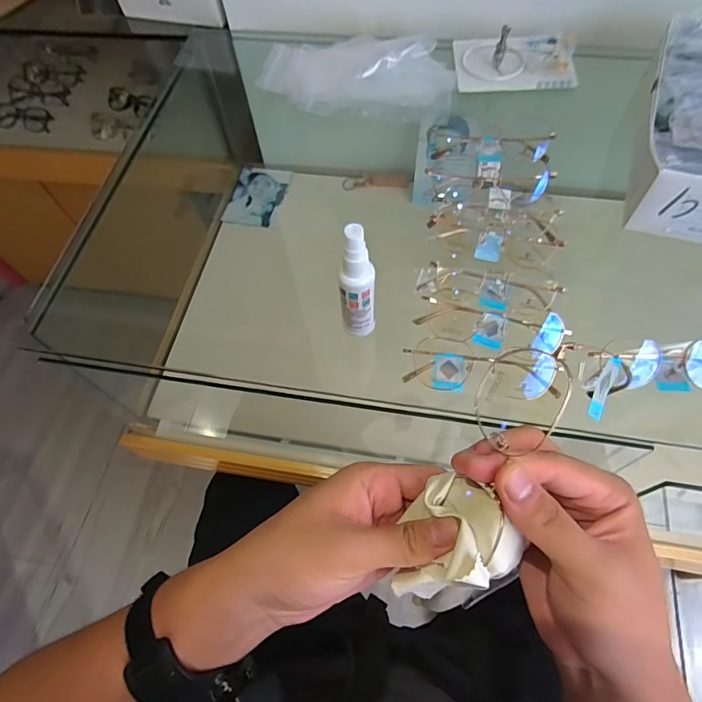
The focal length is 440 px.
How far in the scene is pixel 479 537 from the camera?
8.32 inches

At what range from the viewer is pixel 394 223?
77.8 cm

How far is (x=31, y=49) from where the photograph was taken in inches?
41.16

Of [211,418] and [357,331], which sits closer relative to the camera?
[357,331]

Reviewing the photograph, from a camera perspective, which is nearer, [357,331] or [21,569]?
[357,331]

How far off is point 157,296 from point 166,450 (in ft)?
0.96

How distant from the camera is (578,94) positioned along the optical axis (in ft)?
2.00

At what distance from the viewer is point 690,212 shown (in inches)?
16.55

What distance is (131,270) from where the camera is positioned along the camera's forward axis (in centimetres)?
75.8

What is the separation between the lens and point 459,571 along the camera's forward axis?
0.639 ft

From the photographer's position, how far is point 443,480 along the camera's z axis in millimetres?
231

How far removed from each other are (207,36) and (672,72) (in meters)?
0.61

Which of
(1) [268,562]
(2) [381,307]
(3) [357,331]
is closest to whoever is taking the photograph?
(1) [268,562]

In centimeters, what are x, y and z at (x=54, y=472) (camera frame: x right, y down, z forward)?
(-86.8, 36.4, 126.3)

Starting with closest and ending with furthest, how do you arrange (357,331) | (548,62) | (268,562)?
(268,562)
(357,331)
(548,62)

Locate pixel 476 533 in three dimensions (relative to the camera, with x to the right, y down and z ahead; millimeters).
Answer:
(64, 94, 213)

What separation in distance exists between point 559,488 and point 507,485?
3.5 centimetres

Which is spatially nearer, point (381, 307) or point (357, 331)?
point (357, 331)

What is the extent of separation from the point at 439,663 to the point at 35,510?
126.9 cm

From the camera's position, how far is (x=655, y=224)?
1.445 feet

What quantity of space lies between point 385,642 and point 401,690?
6.8 cm

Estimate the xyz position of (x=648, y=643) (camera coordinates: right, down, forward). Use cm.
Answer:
(13.6, 13.4, 18.4)

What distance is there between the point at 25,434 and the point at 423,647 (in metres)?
1.39
